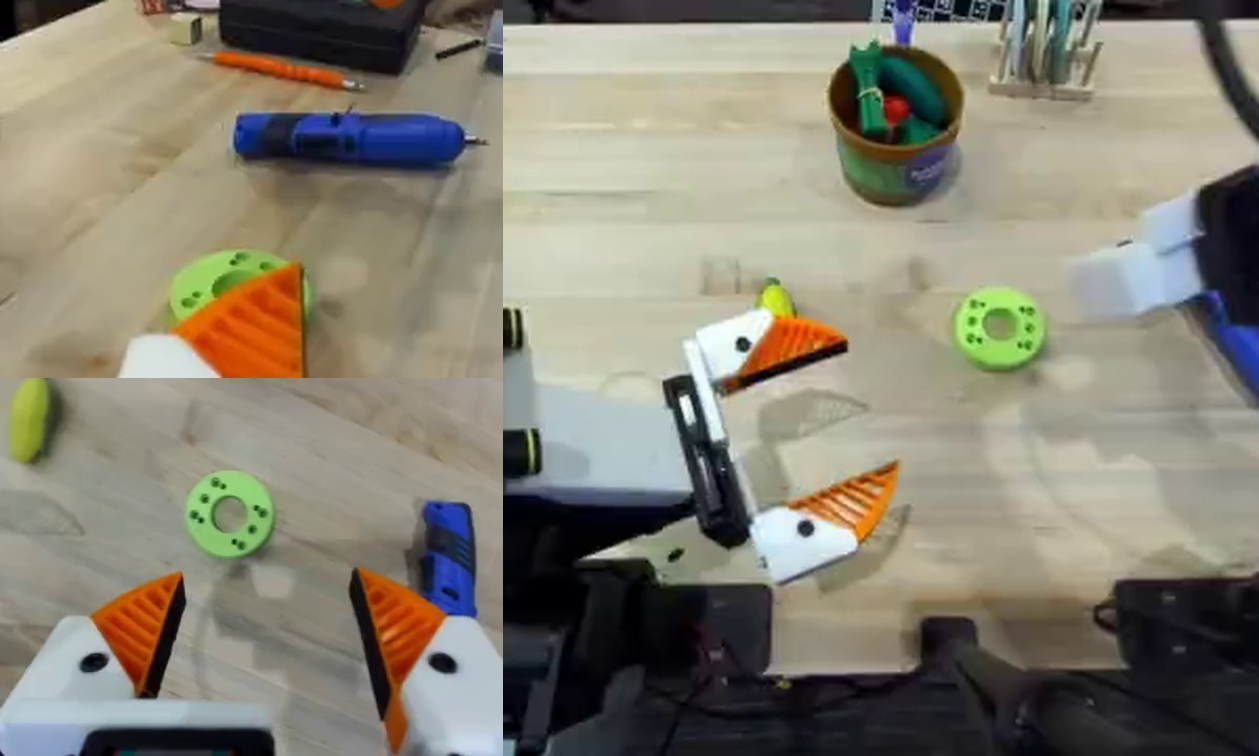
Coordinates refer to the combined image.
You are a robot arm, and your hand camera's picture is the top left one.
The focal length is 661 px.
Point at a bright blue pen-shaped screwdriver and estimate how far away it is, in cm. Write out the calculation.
Pixel: (349, 137)
Edge pixels: (359, 113), (359, 166)
Size in pixels = 166 − 113 = 53 px
True size ≈ 4.6 cm
Distance = focal length × true size ÷ size in pixels = 661 × 4.6 ÷ 53 = 57.4 cm
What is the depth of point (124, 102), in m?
0.671
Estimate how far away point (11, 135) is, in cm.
59.6
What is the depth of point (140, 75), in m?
0.733
